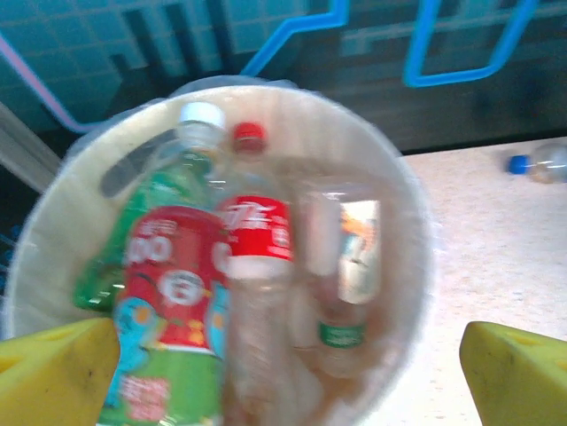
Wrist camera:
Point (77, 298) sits 0.235 meters from the camera.
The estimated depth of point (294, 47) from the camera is 0.410 meters.
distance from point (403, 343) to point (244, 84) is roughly 0.219 meters
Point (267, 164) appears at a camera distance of 0.315 meters.
